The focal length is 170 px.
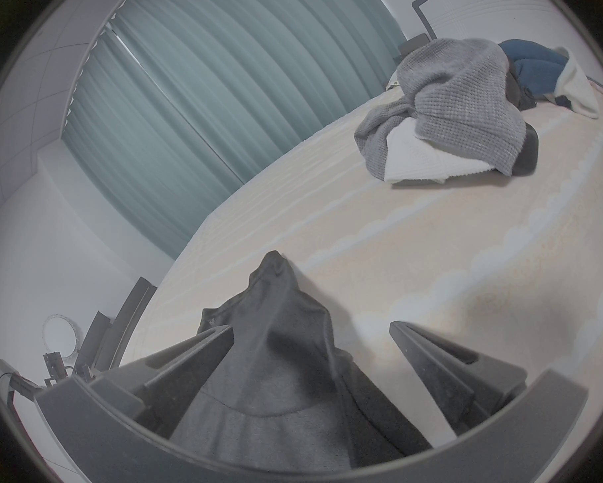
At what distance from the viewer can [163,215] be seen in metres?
1.694

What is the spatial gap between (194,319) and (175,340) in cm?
6.9

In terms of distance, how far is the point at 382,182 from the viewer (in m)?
0.184

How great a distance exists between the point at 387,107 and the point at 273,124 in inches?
48.60

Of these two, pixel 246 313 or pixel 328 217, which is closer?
pixel 246 313

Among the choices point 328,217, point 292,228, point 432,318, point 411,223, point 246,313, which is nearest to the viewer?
point 432,318

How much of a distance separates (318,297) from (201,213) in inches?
75.19

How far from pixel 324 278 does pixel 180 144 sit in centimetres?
178.2

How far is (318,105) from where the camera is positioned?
1.043m

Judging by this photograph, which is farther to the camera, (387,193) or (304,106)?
(304,106)

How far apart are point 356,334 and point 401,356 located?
0.030 meters

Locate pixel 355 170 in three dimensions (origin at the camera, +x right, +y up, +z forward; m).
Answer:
(0.082, 0.109, 0.246)

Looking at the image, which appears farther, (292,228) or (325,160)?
(325,160)

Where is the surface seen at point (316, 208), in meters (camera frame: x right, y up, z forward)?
(0.021, 0.047, 0.239)

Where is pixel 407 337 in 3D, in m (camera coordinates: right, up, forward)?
(0.051, -0.046, 0.068)

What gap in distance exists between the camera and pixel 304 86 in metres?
0.959

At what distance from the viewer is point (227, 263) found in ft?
1.024

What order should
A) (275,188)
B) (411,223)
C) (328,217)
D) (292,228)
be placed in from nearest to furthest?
(411,223) < (328,217) < (292,228) < (275,188)

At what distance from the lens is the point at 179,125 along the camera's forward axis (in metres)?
1.114

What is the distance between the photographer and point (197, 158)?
1314 millimetres

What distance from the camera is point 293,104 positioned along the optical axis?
1.042m

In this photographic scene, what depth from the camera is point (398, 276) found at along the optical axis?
105 mm

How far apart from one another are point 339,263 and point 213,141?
5.145 feet
